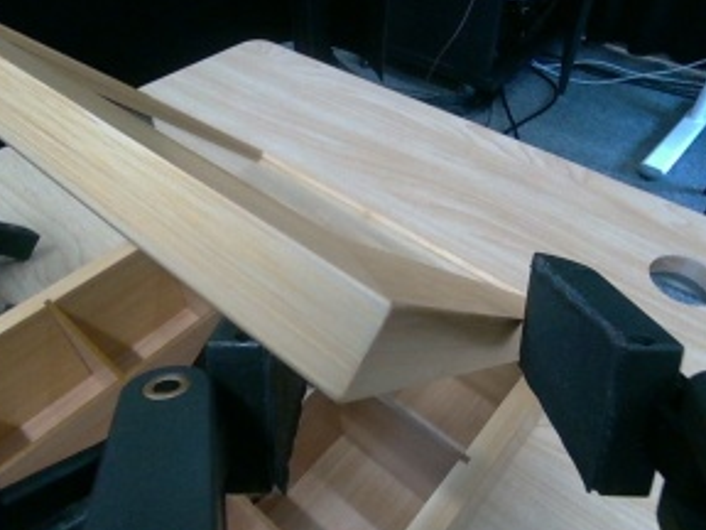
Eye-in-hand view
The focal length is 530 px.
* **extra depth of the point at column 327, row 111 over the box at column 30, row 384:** 256 millimeters.
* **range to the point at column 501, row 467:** 259 millimeters.
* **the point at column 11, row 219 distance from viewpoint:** 433 millimeters.
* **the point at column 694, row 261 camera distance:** 390 millimeters.
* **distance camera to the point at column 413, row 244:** 297 millimeters.
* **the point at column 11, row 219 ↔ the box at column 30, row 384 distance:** 205 millimeters.
